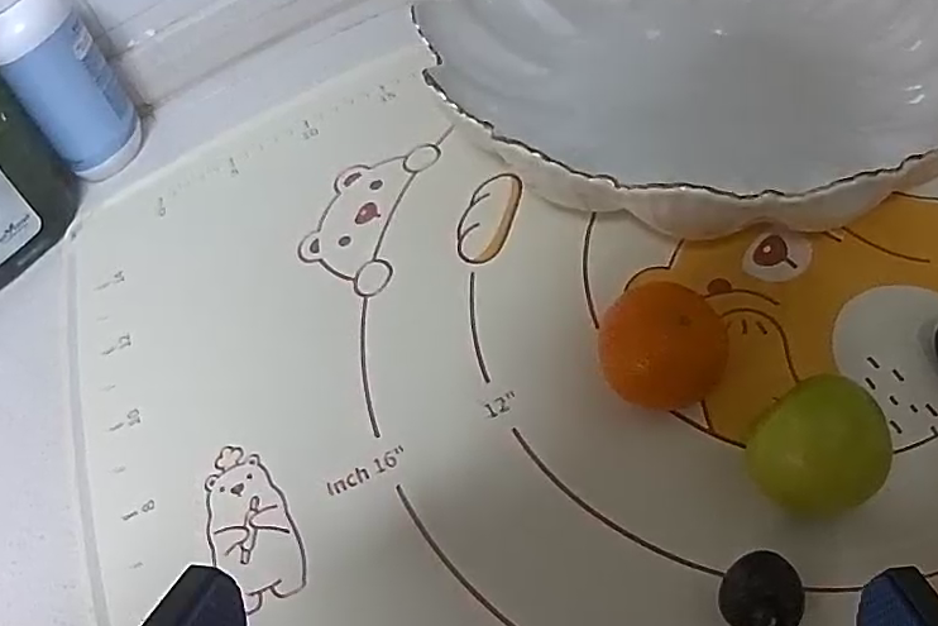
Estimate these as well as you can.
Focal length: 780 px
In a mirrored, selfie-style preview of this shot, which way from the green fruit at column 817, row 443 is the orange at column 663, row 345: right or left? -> Right.
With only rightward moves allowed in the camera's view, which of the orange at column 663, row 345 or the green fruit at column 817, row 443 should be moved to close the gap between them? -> The orange.
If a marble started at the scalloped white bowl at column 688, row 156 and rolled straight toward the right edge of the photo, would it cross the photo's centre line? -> No.
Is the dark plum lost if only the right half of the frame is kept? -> No.
